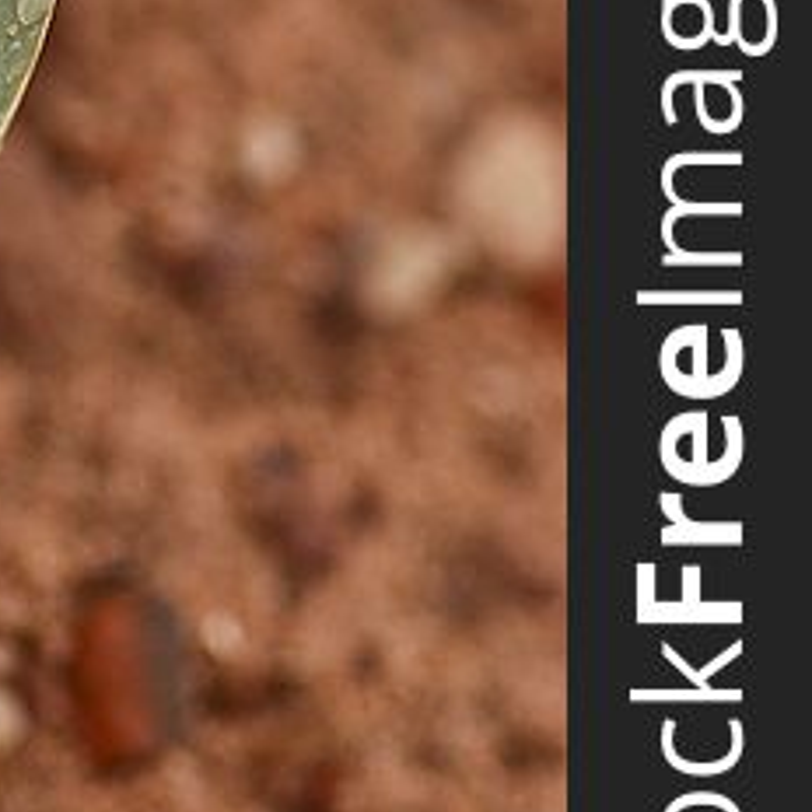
> If you measured the small white pebble located at 512,190 with a tape, what would you get along its longest side?
1.3 cm
> What gripper opening do I need for the small white pebble located at 512,190?
0.9 cm
